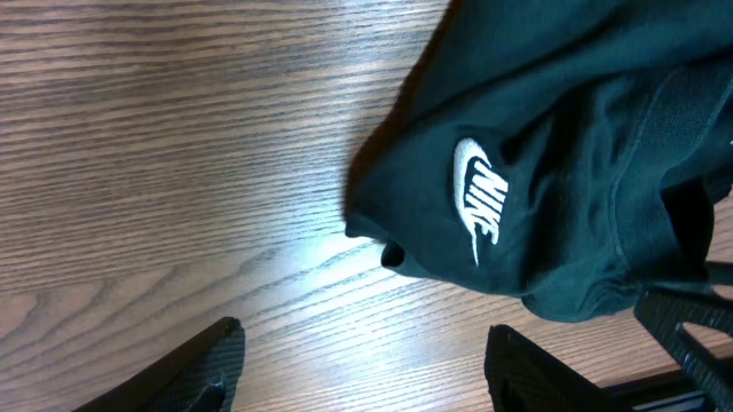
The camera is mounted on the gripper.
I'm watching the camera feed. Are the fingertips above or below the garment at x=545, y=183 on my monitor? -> below
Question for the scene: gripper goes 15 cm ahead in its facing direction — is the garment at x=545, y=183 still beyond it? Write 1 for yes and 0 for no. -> 0
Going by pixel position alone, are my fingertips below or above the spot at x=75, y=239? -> below
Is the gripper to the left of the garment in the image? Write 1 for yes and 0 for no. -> 1
